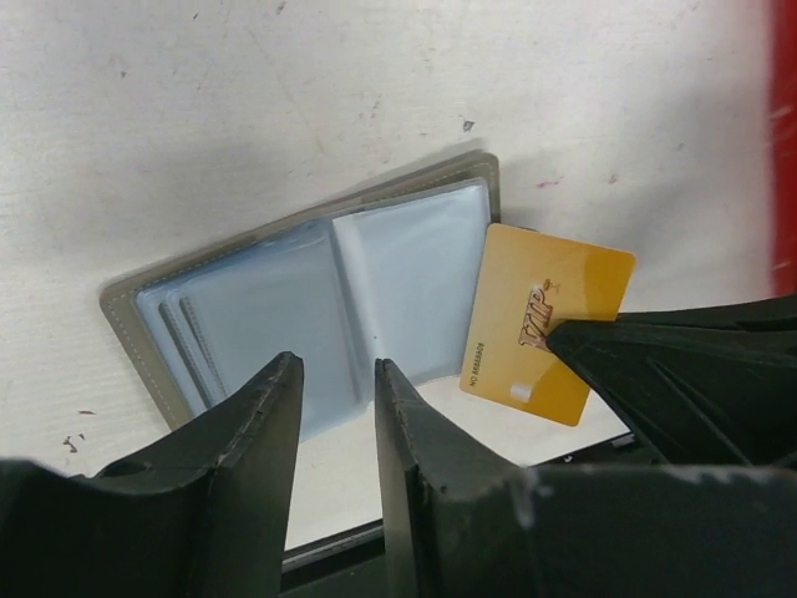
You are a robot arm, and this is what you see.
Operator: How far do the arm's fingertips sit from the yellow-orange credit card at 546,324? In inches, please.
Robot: around 4.3 in
